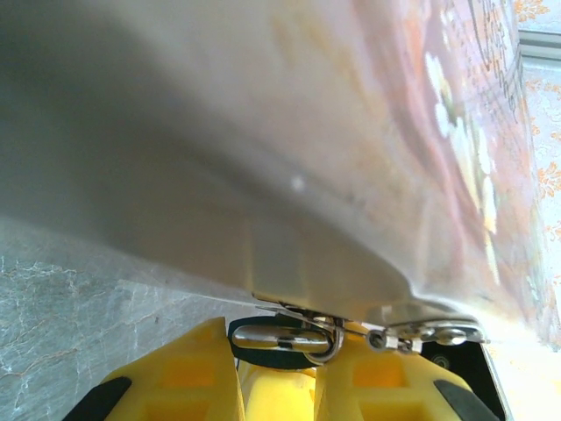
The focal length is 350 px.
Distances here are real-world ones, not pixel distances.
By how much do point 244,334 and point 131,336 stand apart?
20.8 centimetres

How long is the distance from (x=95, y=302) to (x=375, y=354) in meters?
0.195

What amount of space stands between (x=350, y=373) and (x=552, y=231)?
2.011ft

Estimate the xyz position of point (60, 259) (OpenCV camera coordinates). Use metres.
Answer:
(-0.116, 0.026, 0.183)

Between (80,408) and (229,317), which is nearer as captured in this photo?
(80,408)

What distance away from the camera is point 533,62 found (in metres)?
0.551

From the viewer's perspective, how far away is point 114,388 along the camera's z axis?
60 millimetres

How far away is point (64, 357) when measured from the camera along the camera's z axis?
207mm

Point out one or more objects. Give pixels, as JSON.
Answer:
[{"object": "pale shackle", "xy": [280, 335]}]

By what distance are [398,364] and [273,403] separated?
0.198ft

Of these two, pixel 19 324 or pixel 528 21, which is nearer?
pixel 19 324

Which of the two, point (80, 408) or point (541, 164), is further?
point (541, 164)

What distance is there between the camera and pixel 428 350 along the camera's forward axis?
0.177m

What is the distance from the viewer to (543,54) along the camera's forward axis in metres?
0.538

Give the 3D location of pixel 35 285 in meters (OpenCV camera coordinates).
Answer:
(-0.124, 0.038, 0.176)

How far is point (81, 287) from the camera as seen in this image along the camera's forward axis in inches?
7.92

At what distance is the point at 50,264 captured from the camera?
179 mm

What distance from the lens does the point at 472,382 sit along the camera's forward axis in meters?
0.161
